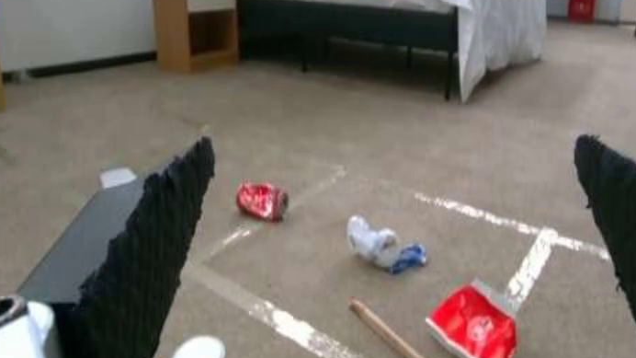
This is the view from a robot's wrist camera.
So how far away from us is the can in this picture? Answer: Somewhere near 118.0 cm.
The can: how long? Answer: Roughly 14.1 cm at its longest.
